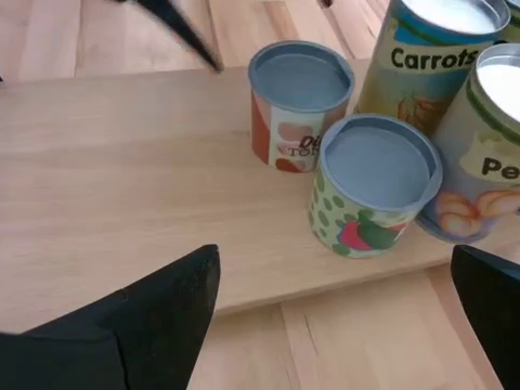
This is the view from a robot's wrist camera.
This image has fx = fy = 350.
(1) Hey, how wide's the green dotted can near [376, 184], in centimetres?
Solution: Approx. 5.6 centimetres
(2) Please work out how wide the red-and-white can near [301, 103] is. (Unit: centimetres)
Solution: Approx. 5.7 centimetres
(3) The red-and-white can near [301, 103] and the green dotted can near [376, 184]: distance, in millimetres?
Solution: Approx. 69 millimetres
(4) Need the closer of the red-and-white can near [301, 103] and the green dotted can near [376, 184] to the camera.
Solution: The green dotted can
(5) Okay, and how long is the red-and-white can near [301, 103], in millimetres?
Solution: Approx. 84 millimetres
